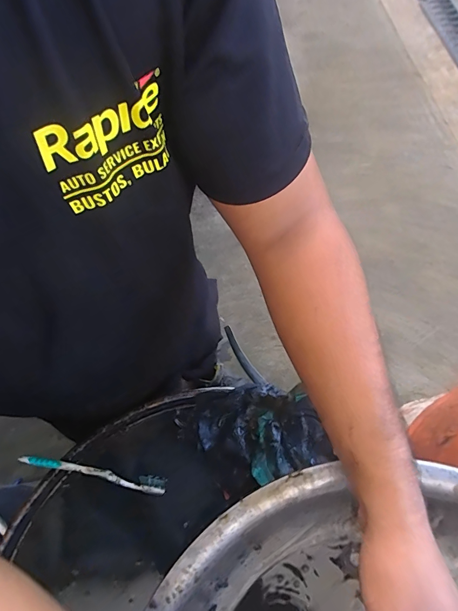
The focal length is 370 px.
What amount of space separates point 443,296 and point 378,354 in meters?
1.44

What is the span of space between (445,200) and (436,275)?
0.36 m

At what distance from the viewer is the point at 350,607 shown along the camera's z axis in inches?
16.91

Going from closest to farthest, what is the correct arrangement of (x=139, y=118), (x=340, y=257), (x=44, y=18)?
1. (x=44, y=18)
2. (x=139, y=118)
3. (x=340, y=257)

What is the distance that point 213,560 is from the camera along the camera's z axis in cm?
34.5

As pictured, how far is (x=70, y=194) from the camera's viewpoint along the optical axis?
215 mm

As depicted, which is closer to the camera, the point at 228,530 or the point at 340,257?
the point at 340,257

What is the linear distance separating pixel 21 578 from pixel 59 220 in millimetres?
257

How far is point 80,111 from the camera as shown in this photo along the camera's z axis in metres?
0.19

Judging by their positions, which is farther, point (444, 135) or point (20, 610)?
point (444, 135)

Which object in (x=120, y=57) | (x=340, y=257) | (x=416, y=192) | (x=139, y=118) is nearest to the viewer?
(x=120, y=57)

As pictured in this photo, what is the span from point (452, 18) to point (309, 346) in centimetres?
277.5

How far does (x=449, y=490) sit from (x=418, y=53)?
2.34m

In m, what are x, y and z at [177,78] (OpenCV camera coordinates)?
(-0.029, -0.129, 0.211)

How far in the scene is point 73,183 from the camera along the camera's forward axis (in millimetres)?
211

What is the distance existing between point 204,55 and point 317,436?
42.2 cm

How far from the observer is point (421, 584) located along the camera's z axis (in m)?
0.25

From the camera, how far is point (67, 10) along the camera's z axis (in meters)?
0.16

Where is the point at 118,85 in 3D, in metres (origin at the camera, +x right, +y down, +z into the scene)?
(-0.057, -0.113, 0.191)

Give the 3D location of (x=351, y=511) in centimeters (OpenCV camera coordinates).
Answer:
(14.3, 24.2, 43.7)

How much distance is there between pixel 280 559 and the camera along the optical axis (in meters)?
0.44

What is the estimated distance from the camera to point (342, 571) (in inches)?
17.46

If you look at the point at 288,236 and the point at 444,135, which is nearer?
the point at 288,236
